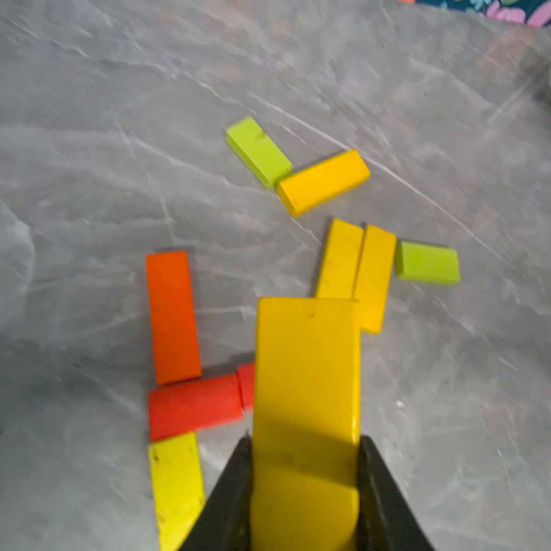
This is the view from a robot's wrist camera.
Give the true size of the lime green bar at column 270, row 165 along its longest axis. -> 6.5 cm
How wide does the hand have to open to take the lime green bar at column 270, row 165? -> 3.3 cm
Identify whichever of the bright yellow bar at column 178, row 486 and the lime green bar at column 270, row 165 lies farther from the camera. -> the lime green bar
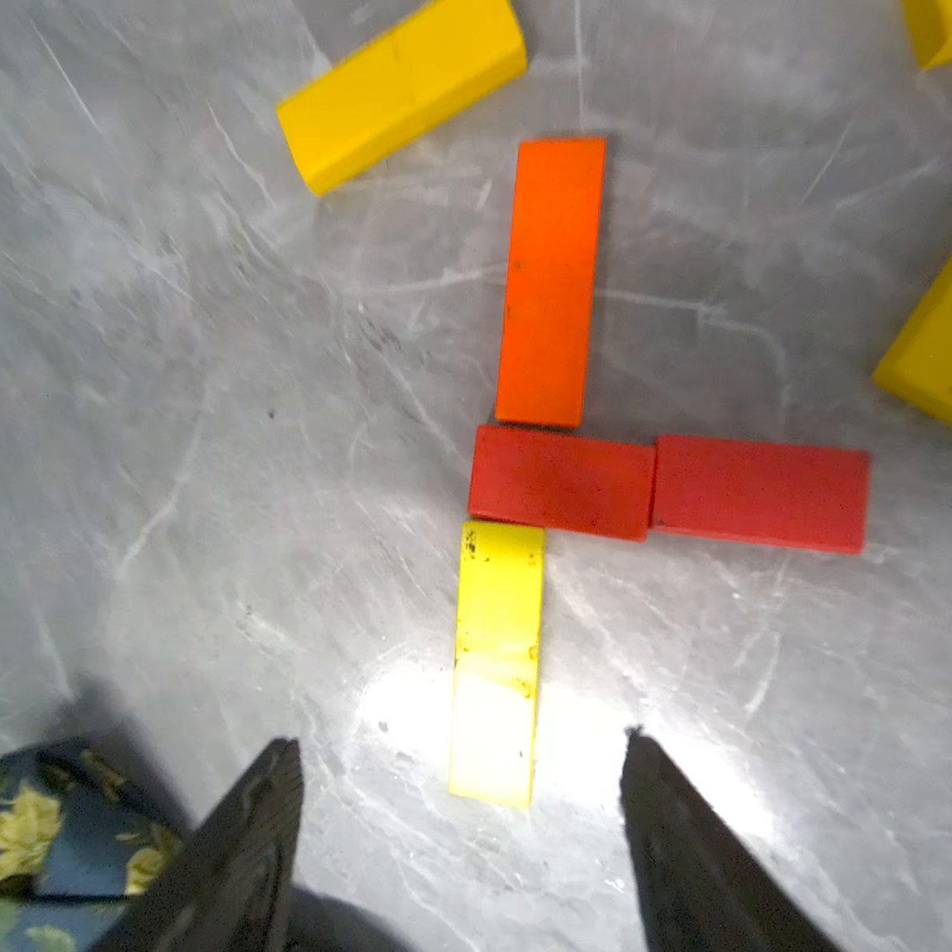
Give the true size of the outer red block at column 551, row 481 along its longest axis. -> 5.8 cm
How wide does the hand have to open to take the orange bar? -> 2.8 cm
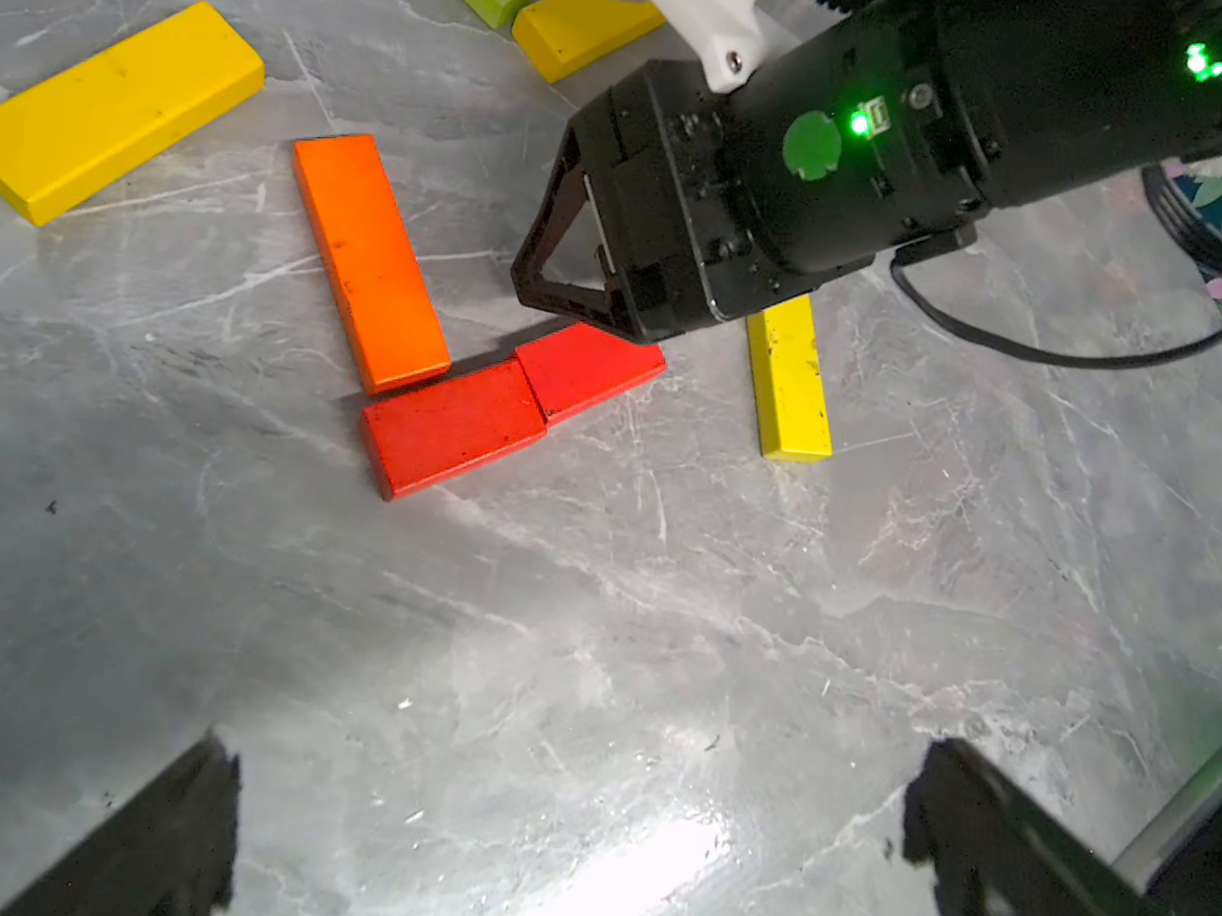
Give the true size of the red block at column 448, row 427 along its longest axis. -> 6.0 cm
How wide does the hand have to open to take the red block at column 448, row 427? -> 3.0 cm
